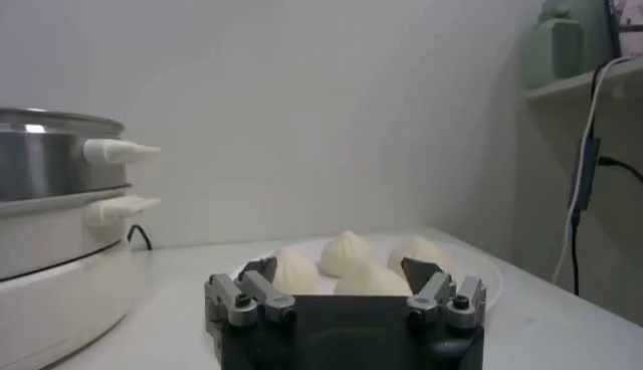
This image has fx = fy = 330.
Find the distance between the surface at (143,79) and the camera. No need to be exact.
~65 cm
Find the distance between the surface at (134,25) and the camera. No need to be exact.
~63 cm
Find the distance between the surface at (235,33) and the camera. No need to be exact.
~64 cm
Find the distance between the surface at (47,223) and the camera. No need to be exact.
~28 cm
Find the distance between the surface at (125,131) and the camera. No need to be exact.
~65 cm
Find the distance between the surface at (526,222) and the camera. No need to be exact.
~76 cm
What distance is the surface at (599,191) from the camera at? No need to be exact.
~68 cm
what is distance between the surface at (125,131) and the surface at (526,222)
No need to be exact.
~90 cm
